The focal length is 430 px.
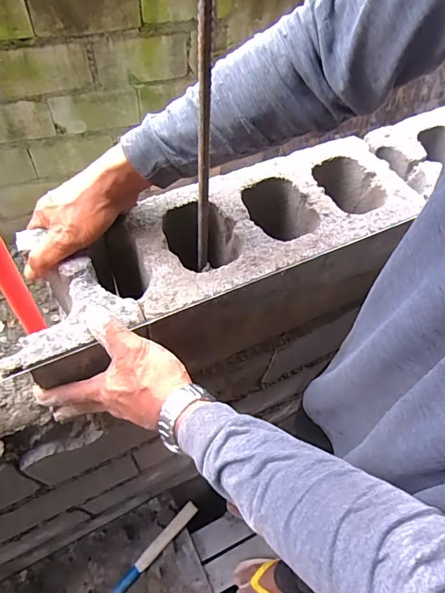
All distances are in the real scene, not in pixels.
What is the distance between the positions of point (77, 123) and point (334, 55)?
2.066m

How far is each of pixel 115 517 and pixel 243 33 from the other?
7.013 ft

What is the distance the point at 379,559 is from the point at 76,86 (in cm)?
217.1

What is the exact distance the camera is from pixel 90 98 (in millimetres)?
2041

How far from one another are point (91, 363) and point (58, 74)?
6.143 feet

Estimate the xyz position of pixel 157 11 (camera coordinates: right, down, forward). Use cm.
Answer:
(-27.6, -121.4, 182.5)

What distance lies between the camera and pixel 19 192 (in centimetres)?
232.0

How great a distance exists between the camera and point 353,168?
578 mm

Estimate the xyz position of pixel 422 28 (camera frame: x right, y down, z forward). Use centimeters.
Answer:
(12.9, -17.2, 27.5)

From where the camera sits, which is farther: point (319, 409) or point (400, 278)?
point (319, 409)

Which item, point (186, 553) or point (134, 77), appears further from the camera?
point (134, 77)

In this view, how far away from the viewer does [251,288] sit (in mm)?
459

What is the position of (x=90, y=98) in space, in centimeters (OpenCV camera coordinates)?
(-63.2, -94.5, 204.0)

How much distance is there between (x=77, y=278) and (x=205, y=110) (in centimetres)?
21.4

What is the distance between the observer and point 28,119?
2.007 m

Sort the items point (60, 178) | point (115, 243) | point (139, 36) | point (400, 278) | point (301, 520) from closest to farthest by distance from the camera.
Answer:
point (301, 520) < point (400, 278) < point (115, 243) < point (139, 36) < point (60, 178)

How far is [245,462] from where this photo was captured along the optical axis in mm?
316

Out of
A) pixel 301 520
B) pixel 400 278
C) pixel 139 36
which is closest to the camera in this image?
pixel 301 520

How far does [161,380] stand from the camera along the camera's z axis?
381 millimetres

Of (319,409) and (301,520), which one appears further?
(319,409)

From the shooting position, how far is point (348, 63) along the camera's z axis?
1.078ft

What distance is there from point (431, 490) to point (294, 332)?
15.28 inches

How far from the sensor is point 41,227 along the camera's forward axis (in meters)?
0.461
